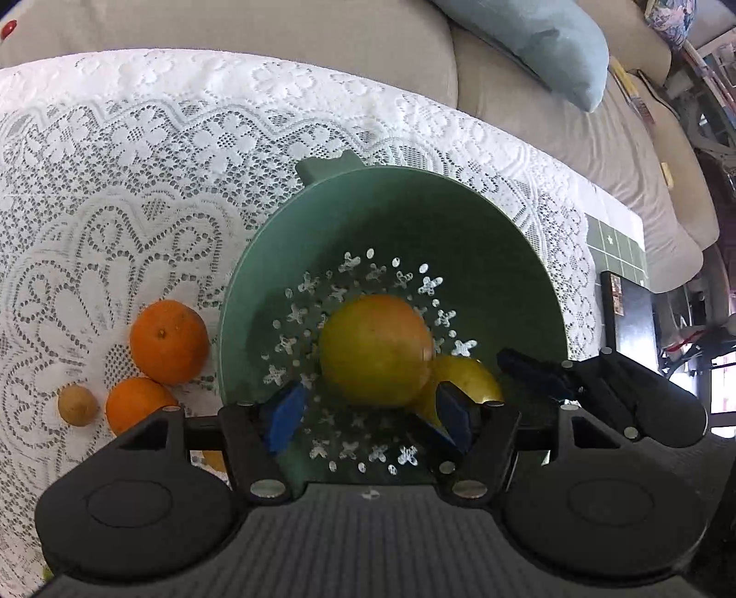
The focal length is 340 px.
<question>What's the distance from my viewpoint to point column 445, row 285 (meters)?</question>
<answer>0.251 m</answer>
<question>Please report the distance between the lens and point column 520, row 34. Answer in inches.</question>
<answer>13.2 in</answer>
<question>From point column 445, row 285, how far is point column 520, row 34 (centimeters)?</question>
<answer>41.0 cm</answer>
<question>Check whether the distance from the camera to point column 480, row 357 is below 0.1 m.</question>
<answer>no</answer>
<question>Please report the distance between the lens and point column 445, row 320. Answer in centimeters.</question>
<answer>25.7 cm</answer>
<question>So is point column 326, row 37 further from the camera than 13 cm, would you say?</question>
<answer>yes</answer>
